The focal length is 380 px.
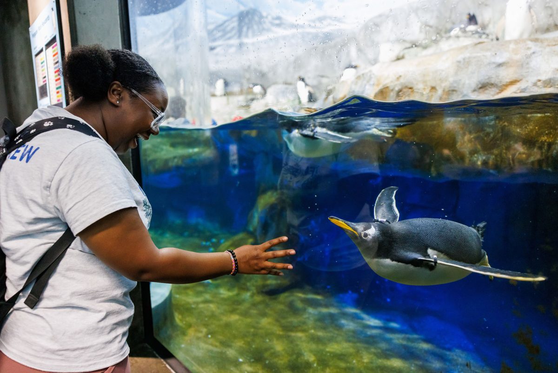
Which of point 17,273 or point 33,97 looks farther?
point 33,97

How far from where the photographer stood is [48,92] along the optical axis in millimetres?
3840

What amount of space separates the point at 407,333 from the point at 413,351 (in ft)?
0.46

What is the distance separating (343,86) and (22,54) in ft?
15.9

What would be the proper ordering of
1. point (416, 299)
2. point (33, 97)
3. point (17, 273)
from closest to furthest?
point (17, 273) → point (416, 299) → point (33, 97)

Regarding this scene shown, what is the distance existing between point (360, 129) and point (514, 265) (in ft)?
5.03

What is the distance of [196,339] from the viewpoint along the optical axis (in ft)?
12.1

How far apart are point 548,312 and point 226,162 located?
2.98 meters

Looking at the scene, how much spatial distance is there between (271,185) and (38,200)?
9.30 ft

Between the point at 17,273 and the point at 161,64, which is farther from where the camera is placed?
the point at 161,64

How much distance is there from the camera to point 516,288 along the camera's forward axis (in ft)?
8.67

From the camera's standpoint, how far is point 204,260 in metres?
1.29

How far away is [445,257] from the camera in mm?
2238

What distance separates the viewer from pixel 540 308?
2.41 metres

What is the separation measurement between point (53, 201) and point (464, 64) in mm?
2127

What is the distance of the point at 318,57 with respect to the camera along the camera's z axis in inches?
107

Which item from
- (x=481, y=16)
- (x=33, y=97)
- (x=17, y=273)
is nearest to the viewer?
(x=17, y=273)

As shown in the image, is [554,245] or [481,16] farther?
[554,245]

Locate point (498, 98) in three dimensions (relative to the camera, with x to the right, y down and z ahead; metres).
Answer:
(1.31, -0.52, 2.23)

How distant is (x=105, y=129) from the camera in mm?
1365

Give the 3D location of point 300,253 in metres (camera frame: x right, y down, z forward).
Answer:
(0.22, 0.69, 3.85)

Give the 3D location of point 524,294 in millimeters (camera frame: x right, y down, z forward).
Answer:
(1661, 726, 2539)

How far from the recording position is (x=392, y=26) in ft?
7.46
